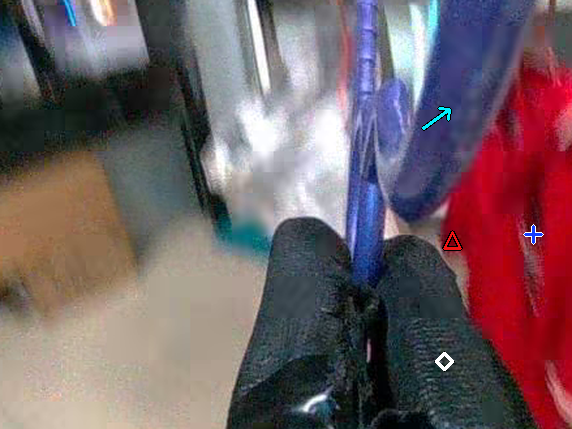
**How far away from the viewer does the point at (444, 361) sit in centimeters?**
6.2 centimeters

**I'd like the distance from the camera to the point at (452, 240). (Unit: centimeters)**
65.5 centimeters

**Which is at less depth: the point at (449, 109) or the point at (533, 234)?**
The point at (449, 109)

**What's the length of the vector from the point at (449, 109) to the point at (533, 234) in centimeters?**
48.2 centimeters

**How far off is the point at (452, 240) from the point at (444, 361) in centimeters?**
62.3 centimeters

